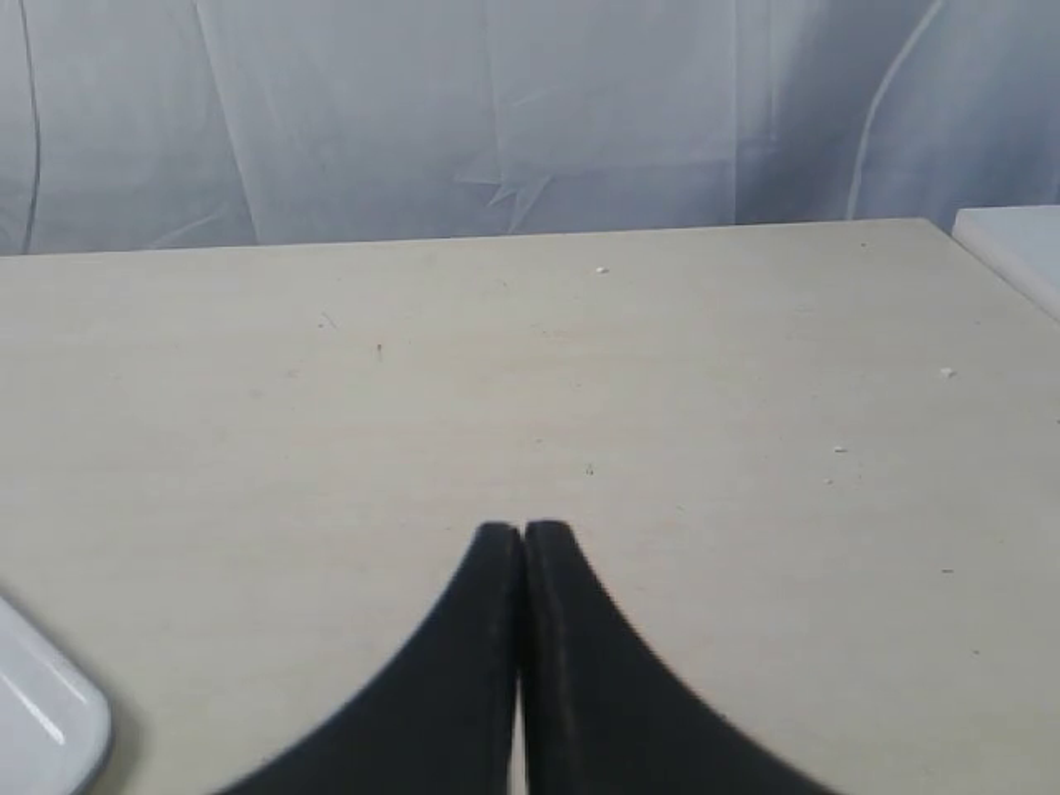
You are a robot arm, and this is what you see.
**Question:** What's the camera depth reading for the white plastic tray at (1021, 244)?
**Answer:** 0.609 meters

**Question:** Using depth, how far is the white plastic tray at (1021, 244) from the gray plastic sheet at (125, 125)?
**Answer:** 0.770 meters

